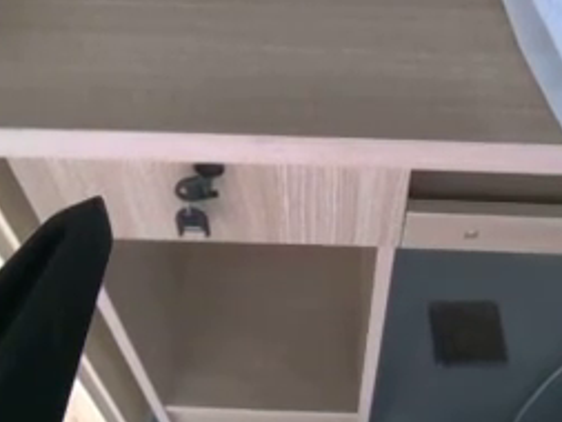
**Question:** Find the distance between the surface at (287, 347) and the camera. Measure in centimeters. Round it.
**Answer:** 100 centimeters

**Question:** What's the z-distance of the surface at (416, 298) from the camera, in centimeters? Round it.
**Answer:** 118 centimeters

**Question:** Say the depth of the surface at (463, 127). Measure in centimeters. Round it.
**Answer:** 48 centimeters

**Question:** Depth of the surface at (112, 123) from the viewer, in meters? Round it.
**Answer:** 0.48 meters

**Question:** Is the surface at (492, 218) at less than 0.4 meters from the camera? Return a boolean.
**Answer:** false

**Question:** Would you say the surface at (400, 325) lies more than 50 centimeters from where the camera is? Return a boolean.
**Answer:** true

